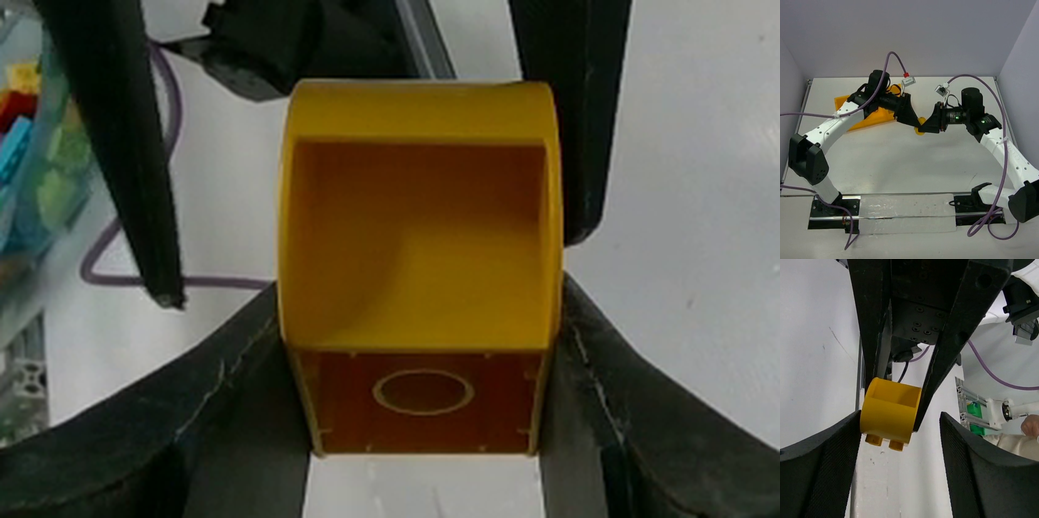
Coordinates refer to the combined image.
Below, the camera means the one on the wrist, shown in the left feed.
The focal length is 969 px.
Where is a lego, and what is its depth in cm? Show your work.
Position in the image: (424, 273)
Opposite edges: (278, 269), (562, 269)
Size in the image = 562 - 278 = 284 px
Actual size ≈ 3.6 cm
Depth = focal length * actual size / size in the image = 969 * 3.6 / 284 = 12.3 cm
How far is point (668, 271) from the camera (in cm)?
44.5
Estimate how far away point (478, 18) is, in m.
0.59
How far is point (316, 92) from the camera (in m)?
0.13
